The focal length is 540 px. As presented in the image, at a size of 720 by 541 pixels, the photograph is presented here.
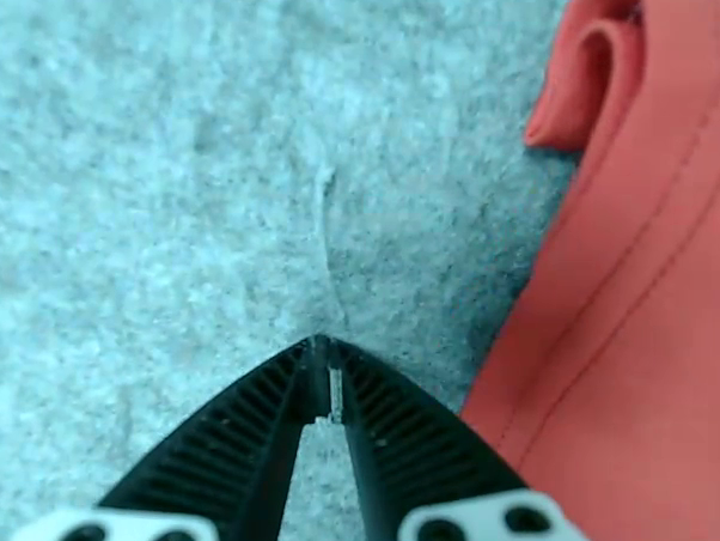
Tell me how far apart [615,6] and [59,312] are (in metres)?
0.121

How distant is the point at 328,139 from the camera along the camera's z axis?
4.07 inches

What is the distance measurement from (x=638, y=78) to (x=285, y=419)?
8.8 centimetres

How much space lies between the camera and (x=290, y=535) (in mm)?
142

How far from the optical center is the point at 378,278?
11.5cm

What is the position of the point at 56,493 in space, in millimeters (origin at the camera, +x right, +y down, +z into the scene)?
(-72, 53, 129)

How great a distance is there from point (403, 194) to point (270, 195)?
2.6 centimetres

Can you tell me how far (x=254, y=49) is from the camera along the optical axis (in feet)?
0.317

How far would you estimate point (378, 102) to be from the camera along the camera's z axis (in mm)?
102

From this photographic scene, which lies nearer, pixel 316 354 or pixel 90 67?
pixel 90 67

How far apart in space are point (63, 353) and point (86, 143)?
4.6 cm

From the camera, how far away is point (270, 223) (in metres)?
0.108

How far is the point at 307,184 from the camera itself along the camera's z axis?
106 mm

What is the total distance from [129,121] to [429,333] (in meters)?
0.074

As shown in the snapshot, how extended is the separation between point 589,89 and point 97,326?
0.352 ft

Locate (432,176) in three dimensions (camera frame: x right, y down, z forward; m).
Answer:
(0.014, -0.019, 0.108)

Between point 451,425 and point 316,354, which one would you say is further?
point 316,354

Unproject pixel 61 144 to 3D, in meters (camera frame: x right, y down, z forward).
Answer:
(-0.055, -0.023, 0.100)

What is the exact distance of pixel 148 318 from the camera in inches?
4.46

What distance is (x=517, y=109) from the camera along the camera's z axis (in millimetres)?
105
